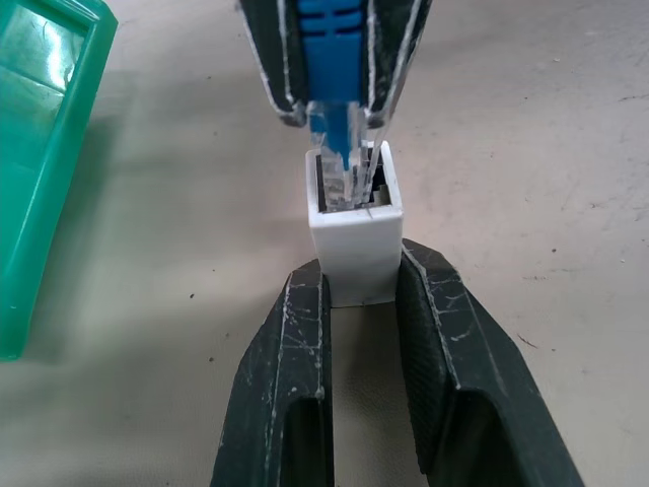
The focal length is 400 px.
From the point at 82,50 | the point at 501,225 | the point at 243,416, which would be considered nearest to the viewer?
the point at 243,416

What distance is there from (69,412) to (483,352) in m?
0.098

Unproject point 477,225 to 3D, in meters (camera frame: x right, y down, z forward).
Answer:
(0.040, -0.005, 0.105)

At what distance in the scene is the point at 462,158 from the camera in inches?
4.54

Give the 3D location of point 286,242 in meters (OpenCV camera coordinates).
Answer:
(-0.010, -0.001, 0.110)

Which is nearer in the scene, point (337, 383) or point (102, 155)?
point (337, 383)

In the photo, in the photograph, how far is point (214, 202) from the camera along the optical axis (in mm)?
122

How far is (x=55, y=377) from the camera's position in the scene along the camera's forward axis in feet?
0.339

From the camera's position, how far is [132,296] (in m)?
0.112

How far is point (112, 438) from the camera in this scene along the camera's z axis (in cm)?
9.3

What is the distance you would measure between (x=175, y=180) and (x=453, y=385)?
10.7 centimetres

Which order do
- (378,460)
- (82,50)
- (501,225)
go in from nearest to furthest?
(378,460) → (501,225) → (82,50)

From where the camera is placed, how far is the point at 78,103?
0.125 m

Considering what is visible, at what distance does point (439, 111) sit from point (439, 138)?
0.035ft

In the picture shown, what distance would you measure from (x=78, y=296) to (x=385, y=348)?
8.8cm

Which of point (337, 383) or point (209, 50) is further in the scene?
point (209, 50)

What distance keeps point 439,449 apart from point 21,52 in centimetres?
15.3

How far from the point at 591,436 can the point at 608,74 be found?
10.5 cm

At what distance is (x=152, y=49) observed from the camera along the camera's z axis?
0.170 metres

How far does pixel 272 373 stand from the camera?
0.062 m

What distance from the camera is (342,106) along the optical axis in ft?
0.211

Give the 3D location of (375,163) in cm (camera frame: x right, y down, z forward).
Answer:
(0.9, -1.5, 7.3)
